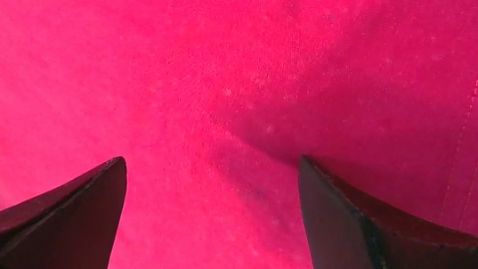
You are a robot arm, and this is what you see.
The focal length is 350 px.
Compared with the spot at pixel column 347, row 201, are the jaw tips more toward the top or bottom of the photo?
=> Top
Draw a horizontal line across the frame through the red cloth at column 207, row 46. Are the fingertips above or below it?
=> Below
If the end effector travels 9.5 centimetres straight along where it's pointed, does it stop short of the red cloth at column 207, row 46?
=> Nope
